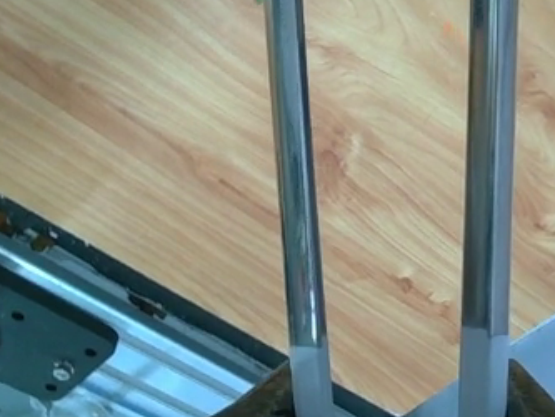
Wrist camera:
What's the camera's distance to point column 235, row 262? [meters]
0.371 meters
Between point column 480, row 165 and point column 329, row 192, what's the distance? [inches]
9.4 inches
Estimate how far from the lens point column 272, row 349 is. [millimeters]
426 millimeters
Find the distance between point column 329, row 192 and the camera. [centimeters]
34.1 centimeters
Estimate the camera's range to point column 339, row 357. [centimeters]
40.7 centimeters
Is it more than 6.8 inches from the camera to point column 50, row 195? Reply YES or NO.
YES
